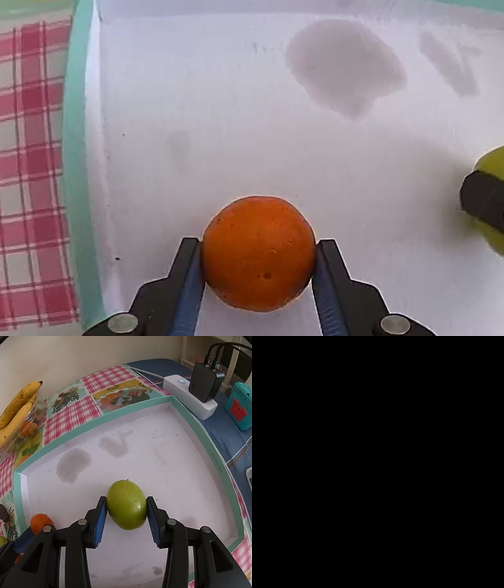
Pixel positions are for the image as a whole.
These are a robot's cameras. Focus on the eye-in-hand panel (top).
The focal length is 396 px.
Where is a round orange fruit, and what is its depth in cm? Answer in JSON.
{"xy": [260, 253], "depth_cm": 10.5}
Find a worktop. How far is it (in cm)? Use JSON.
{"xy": [14, 105], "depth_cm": 13.8}
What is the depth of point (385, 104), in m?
0.17
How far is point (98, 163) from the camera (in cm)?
13.1
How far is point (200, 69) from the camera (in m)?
0.15
